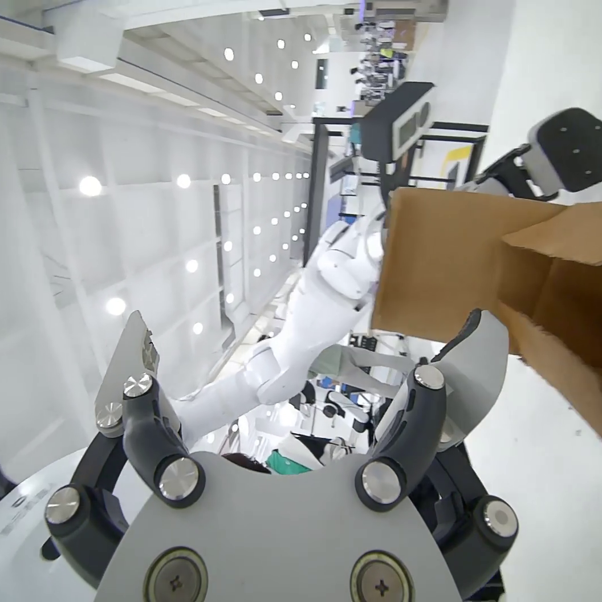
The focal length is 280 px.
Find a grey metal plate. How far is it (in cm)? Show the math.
Position in the image: (271, 538)
Opposite edges: (130, 527), (426, 527)
Apparent span = 426 − 130 = 296 px
Real span ≈ 5.7 cm
Depth = focal length × real span / apparent span = 280 × 5.7 / 296 = 5.4 cm
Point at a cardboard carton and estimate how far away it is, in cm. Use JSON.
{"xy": [549, 281], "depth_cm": 15.0}
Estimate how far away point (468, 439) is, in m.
0.35
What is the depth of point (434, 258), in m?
0.17
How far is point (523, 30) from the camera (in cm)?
28.6
